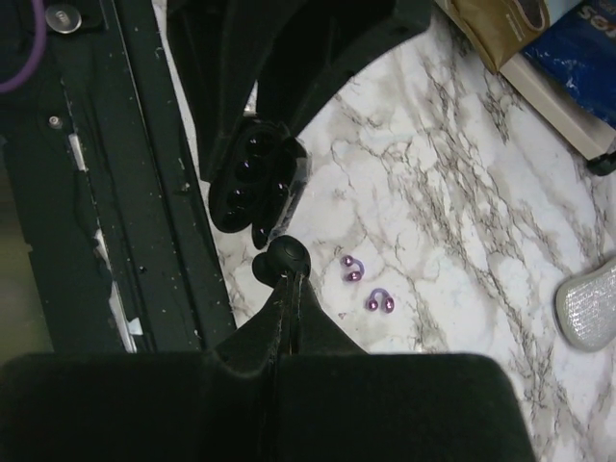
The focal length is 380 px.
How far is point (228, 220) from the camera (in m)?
0.203
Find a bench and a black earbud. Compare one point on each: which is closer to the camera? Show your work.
Bench: at (452, 192), depth ≈ 45.0 cm
Black earbud: at (281, 258), depth ≈ 14.5 cm
Compare the depths: 14.5 < 45.0
Answer: black earbud
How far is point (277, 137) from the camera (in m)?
0.183
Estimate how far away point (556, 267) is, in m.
0.477
